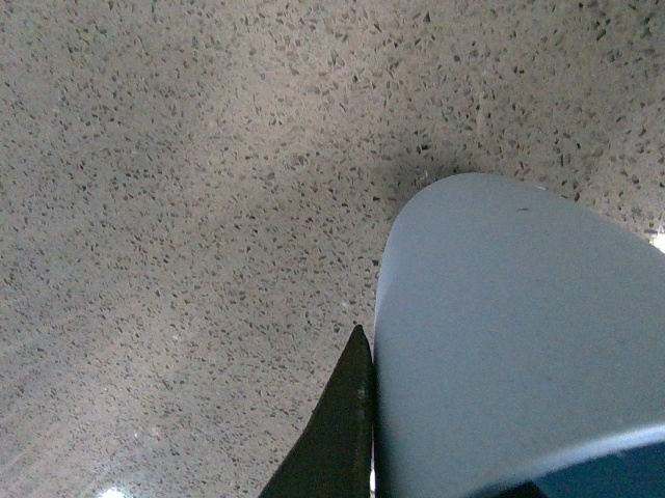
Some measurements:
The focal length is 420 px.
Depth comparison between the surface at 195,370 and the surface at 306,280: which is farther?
surface at 195,370
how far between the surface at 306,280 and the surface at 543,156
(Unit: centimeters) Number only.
10.4
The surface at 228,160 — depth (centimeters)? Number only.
17.6
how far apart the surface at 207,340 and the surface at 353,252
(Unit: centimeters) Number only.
9.0
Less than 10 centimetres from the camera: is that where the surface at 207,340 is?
No.
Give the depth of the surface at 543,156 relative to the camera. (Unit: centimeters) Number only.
14.1
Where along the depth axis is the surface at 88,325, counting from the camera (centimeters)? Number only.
22.3
